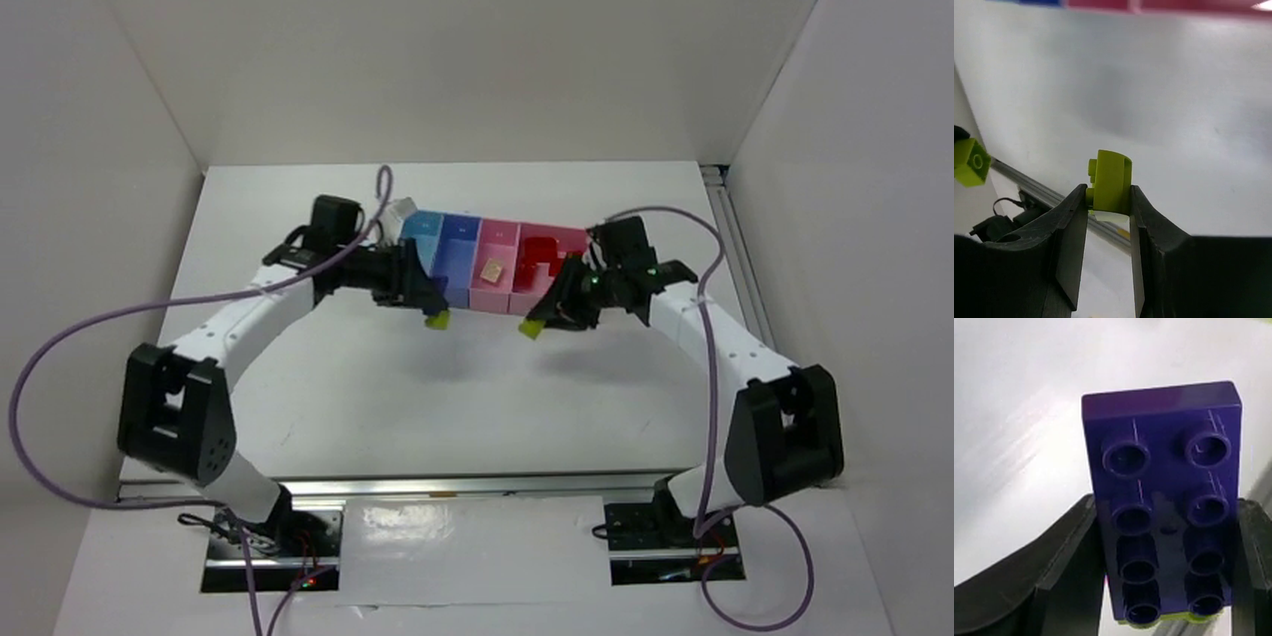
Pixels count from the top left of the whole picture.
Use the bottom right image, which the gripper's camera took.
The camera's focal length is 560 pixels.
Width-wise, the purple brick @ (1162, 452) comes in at 31 mm.
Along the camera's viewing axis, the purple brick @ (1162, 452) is 112 mm out.
